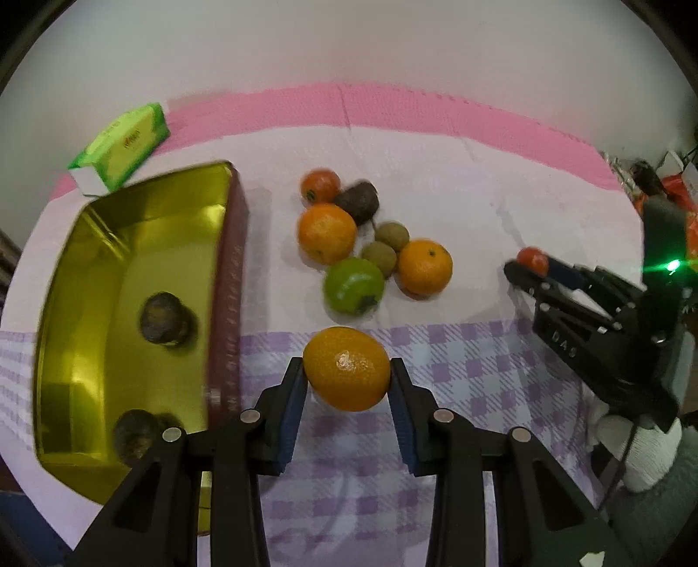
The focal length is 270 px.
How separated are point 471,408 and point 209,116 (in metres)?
0.47

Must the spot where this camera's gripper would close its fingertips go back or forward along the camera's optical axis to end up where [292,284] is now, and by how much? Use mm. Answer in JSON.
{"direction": "forward", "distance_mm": 51}

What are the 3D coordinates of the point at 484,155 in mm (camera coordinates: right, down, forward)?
(173, -178, 275)

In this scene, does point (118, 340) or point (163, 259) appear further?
point (163, 259)

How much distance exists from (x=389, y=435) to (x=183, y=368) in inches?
5.42

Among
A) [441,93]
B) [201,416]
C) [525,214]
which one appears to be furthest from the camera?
[441,93]

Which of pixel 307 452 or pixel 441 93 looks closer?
pixel 307 452

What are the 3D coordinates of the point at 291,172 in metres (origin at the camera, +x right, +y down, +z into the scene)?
(-0.054, -0.119, 0.234)

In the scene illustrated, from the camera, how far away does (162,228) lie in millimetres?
198

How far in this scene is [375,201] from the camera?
0.608 ft

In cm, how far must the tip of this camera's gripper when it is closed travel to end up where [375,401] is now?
2.7

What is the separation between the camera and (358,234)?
20.3cm

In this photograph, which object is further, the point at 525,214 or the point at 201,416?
the point at 525,214

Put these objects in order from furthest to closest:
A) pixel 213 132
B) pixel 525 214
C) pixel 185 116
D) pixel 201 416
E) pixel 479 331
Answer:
pixel 185 116 > pixel 213 132 > pixel 525 214 > pixel 479 331 > pixel 201 416

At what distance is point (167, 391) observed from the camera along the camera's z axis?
0.14 meters

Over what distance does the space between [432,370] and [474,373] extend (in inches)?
1.24

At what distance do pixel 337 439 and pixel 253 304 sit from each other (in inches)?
3.99

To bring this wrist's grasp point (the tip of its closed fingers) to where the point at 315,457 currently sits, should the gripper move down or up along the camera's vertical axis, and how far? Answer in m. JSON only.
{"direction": "down", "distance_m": 0.057}

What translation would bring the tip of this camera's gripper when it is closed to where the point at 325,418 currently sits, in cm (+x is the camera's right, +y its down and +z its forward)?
(-1.3, 3.6, 1.5)

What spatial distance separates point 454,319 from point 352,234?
0.09 metres

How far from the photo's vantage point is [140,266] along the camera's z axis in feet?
0.59

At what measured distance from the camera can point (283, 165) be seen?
0.24 metres

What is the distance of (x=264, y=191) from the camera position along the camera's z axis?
0.22 meters

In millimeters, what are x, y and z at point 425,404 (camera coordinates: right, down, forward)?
(27, 37, 85)

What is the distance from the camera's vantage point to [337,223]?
0.16 meters

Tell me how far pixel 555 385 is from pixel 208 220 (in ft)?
1.04

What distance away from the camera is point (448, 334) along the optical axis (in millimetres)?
172
